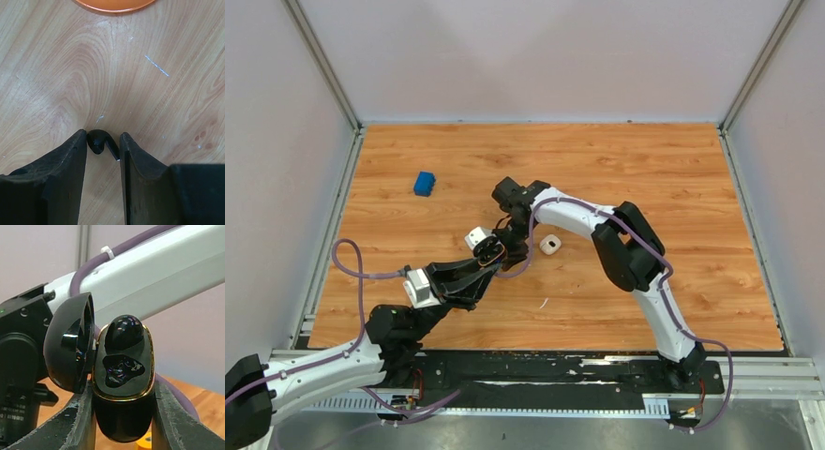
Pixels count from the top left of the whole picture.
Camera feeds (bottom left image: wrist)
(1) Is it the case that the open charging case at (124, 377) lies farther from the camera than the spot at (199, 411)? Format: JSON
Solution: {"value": false}
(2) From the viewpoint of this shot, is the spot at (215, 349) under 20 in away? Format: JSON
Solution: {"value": false}
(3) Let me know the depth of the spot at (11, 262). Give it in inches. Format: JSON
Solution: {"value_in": 32.9}
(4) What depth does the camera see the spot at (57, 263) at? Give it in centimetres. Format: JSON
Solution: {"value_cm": 95.9}
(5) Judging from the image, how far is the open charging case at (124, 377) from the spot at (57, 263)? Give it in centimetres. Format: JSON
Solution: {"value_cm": 88.2}
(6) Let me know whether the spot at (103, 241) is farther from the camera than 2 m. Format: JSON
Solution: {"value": false}
